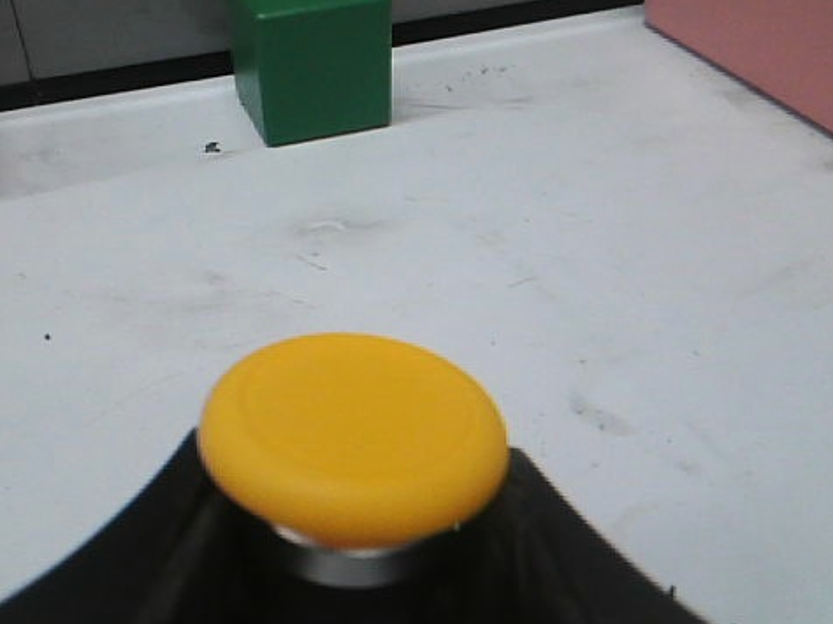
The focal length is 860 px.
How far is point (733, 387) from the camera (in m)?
0.218
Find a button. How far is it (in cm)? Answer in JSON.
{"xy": [357, 442], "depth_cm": 10.3}
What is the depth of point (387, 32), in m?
0.303
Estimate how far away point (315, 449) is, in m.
0.102
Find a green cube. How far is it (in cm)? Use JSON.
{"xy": [311, 16], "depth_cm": 29.0}
